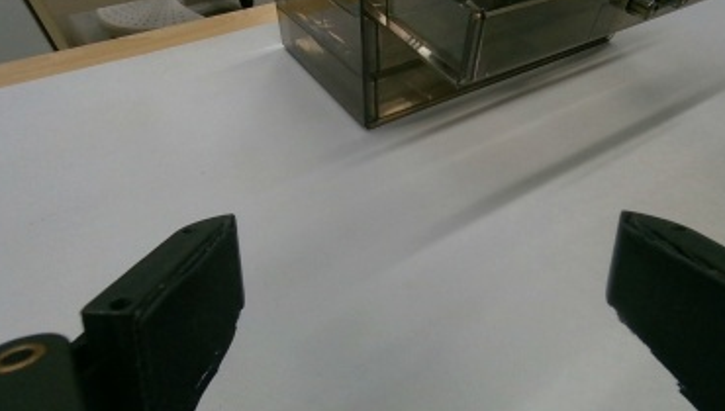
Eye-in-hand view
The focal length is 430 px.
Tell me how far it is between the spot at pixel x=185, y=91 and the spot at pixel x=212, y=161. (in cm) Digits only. 8.5
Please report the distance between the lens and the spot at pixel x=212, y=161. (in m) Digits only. 0.250
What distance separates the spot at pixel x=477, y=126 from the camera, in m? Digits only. 0.265
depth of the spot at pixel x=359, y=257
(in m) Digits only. 0.198
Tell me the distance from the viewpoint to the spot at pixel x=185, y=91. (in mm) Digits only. 302
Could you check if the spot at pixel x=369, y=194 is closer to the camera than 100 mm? nope
